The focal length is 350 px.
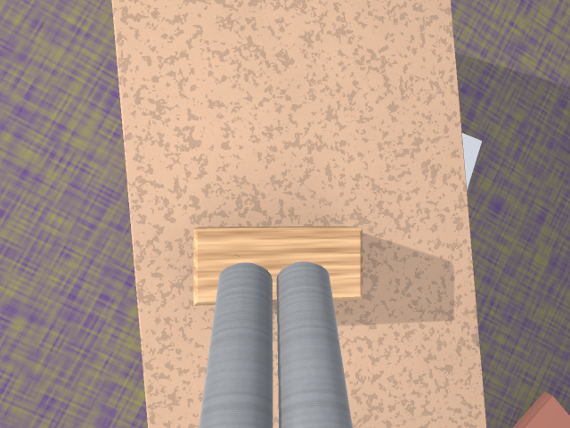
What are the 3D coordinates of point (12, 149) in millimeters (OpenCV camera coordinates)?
(-165, -39, 214)

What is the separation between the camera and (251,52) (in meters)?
0.15

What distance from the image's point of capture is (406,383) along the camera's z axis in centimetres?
15.4

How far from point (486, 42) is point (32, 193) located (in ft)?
1.07

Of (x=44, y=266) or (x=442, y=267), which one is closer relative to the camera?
(x=442, y=267)

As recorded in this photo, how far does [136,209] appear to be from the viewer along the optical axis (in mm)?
139

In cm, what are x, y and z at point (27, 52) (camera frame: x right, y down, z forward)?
(-15.8, -9.9, 21.6)

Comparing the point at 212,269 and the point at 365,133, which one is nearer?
the point at 212,269

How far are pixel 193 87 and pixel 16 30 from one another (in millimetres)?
158

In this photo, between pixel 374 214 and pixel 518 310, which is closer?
pixel 374 214

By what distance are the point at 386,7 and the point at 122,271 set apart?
0.20m

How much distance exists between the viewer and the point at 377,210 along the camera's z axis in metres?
0.15

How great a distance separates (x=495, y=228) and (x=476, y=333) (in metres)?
0.13

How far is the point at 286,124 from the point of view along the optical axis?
0.15 meters

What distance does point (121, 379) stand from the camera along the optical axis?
222 millimetres

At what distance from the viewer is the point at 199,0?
0.14m

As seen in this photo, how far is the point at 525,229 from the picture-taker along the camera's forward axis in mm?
264
